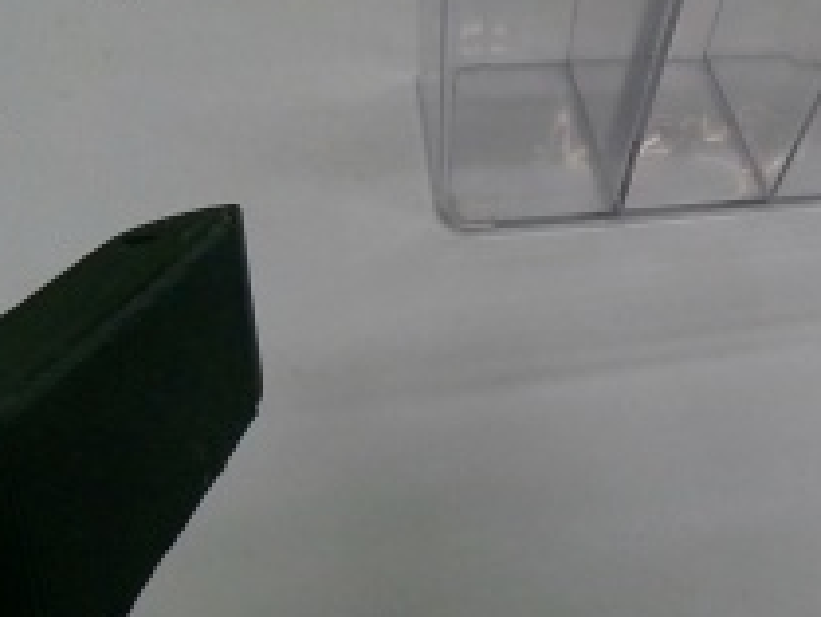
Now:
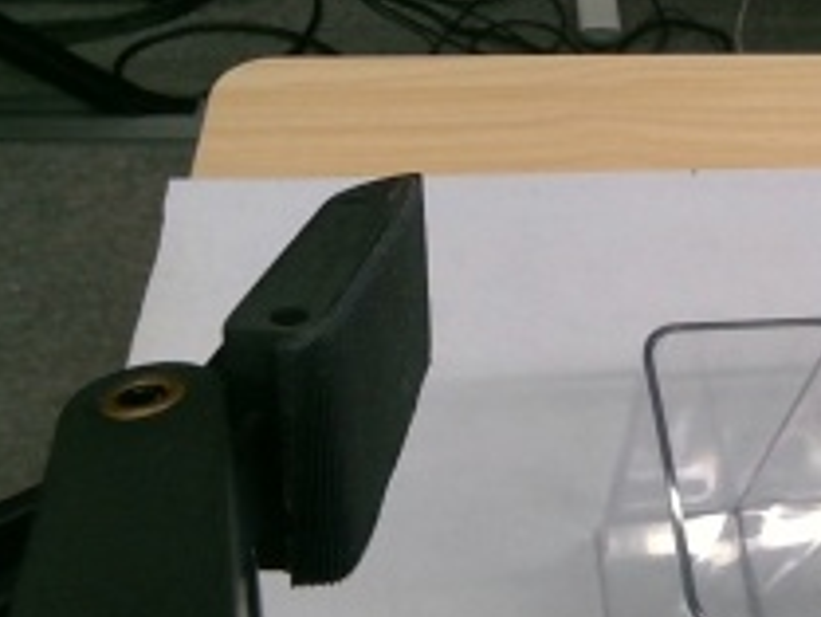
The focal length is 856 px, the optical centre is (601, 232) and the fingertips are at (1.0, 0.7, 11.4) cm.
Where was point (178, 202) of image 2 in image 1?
out of view
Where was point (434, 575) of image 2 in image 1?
[237, 108]
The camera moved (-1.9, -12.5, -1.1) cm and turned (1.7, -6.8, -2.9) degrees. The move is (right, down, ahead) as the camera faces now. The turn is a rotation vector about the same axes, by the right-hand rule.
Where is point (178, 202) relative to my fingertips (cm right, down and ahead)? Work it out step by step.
Same point in image 1: out of view, so can't triangulate
Estimated depth: about 31.2 cm
Right of the camera = (x - centre x) * depth / focal length = (178 - 601) * 31.2 / 856 = -15.4 cm
Down from the camera = (y - centre y) * depth / focal length = (202 - 232) * 31.2 / 856 = -1.1 cm
From the fingertips = (right, down, depth) - fingertips = (-15.4, -1.1, 31.2) - (1.0, 0.7, 11.4) = (-16.4, -1.8, 19.8) cm
Is that point where the fingertips would close? no
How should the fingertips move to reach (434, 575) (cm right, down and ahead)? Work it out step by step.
Same point in image 1: (237, 108)
Lens distortion: small
Corrected for the turn = (237, 108) rotated by (-1.7, 6.8, 2.9) degrees = (359, 123)
Parallax in y = 123 - 575 = -452 px
Pixels from centre = 123 - 232 = -109 px
Depth = (focal length * move down - pixels from centre * move ahead) / parallax = (856 * (-12.5) - (-109) * (-1.1)) / (-452) = (-10700 - 119.9) / (-452) = -10819.9 / (-452) = 23.9 cm
Right of the camera = (x - centre x) * depth / focal length = (434 - 601) * 23.9 / 856 = -4.7 cm
Down from the camera = (y - centre y) * depth / focal length = (575 - 232) * 23.9 / 856 = 9.6 cm
From the fingertips = (right, down, depth) - fingertips = (-4.7, 9.6, 23.9) - (1.0, 0.7, 11.4) = (-5.7, 8.9, 12.5) cm
Is that point where the fingertips would close? no
